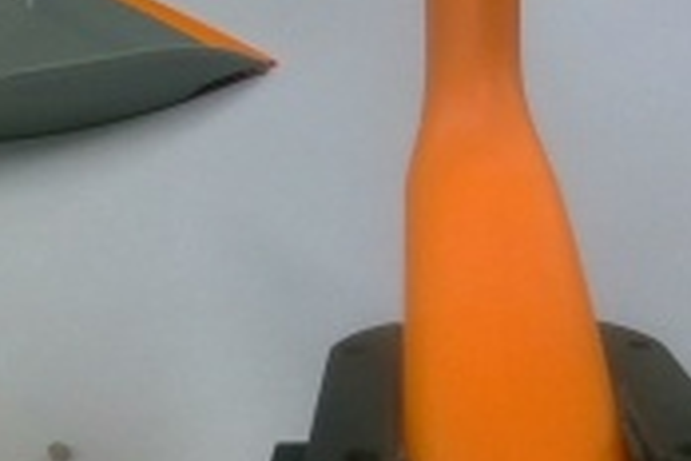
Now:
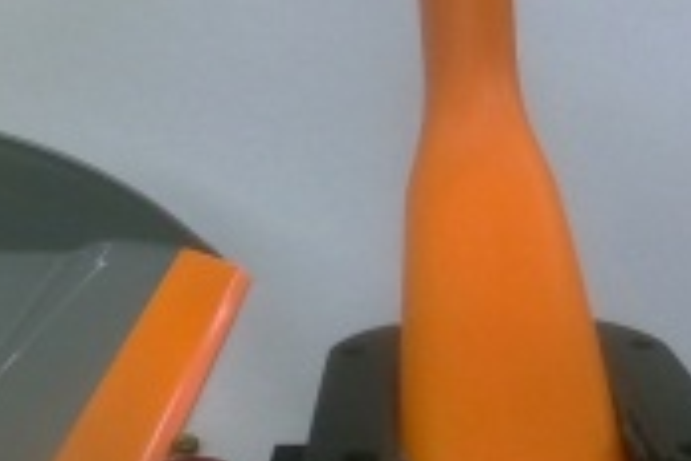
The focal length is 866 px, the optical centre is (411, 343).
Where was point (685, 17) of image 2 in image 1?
[690, 29]
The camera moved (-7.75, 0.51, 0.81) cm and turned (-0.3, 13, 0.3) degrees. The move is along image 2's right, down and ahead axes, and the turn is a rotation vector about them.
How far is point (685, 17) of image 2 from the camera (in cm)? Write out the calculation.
In image 1: (690, 29)
Lens distortion: small
Corrected for the turn = (690, 29) rotated by (0.3, -13, -0.3) degrees = (483, 37)
Disparity in x = 483 - 685 = -202 px
Pixels from centre = 483 - 411 = 72 px
Depth = (focal length × move right - pixels from centre × move ahead) / disparity = (866 × (-7.75) - 72 × 0.81) / (-202) = (-6711.5 - 58.32) / (-202) = -6769.82 / (-202) = 33.5 cm
